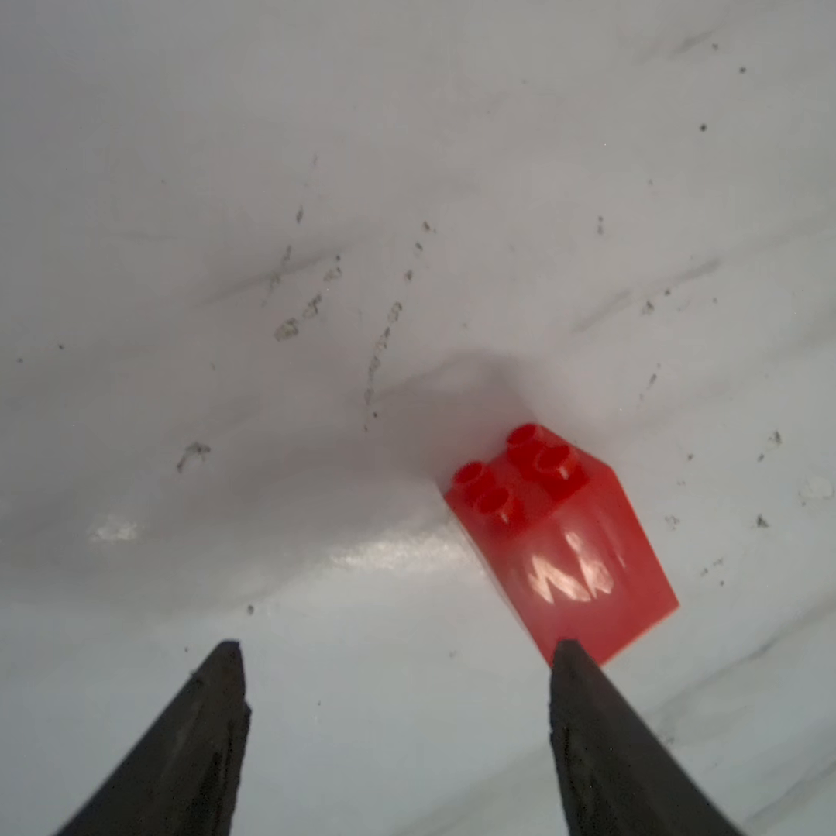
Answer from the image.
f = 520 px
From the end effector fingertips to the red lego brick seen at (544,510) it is 1.6in.
